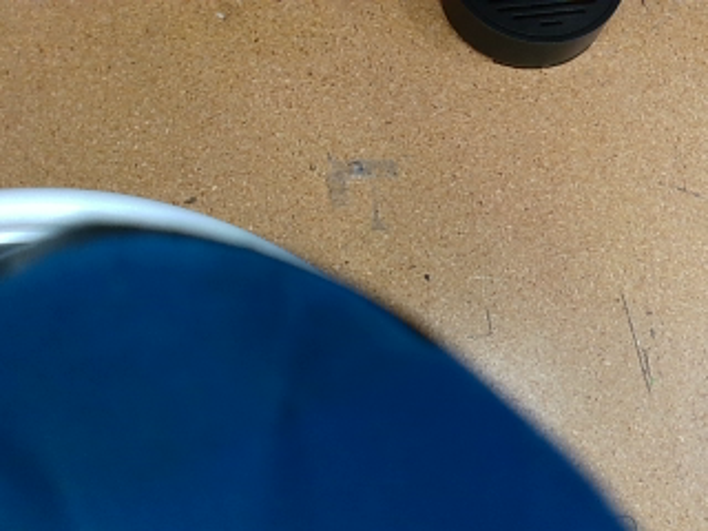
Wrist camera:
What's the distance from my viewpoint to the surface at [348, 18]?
44.6 centimetres from the camera.

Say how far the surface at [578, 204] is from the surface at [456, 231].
My estimate is 7.9 centimetres.

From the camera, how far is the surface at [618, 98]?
Depth: 44.5 centimetres.

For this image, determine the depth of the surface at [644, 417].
The depth is 39.6 centimetres.

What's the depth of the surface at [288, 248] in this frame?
Around 40.6 centimetres.

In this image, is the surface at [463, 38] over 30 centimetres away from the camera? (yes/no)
Yes.

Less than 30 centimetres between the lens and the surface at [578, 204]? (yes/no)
No.

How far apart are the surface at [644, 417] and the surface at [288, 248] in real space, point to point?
About 23.0 centimetres, straight-line.

